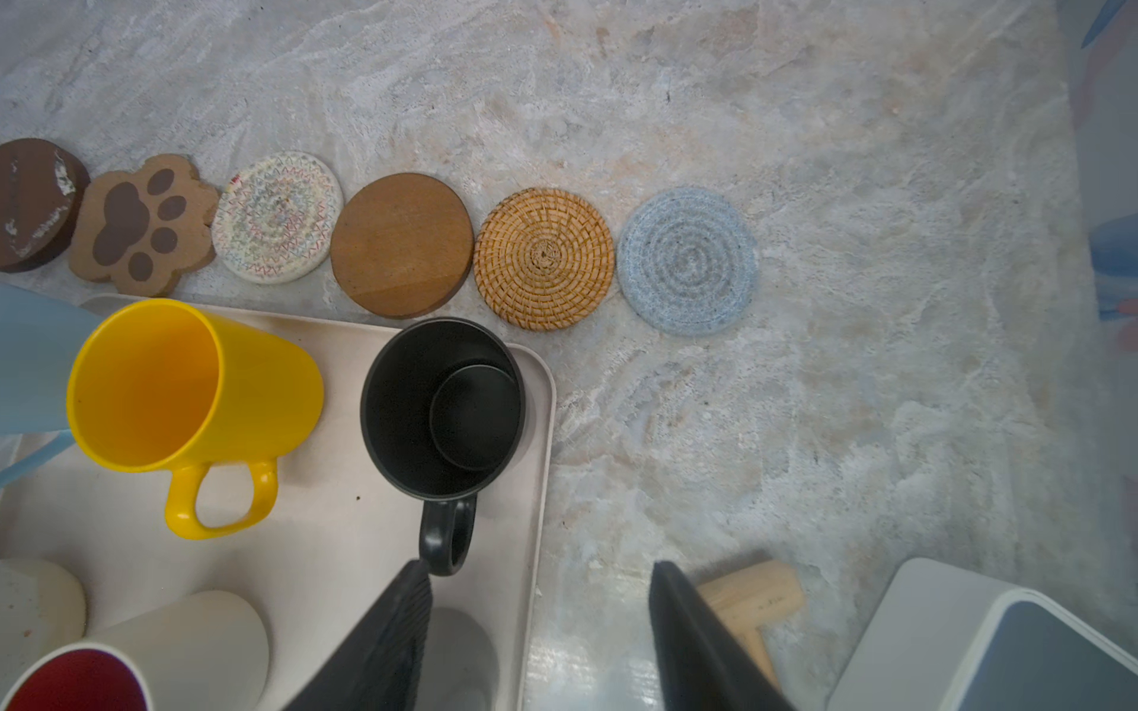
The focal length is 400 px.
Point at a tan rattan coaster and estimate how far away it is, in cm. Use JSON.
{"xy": [543, 247], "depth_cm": 30.2}
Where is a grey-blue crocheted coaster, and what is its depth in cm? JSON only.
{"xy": [685, 250], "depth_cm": 29.5}
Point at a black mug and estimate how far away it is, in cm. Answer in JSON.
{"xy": [444, 393], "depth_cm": 28.4}
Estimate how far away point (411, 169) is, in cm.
32.7
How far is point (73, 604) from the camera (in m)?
0.265
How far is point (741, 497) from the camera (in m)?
0.268
